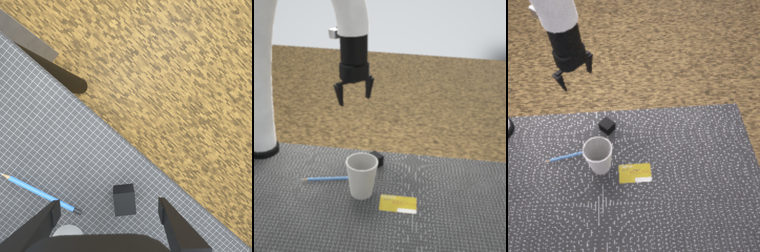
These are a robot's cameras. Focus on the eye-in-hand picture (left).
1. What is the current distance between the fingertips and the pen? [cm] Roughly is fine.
21
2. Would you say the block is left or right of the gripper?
right
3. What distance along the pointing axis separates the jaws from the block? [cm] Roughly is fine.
13
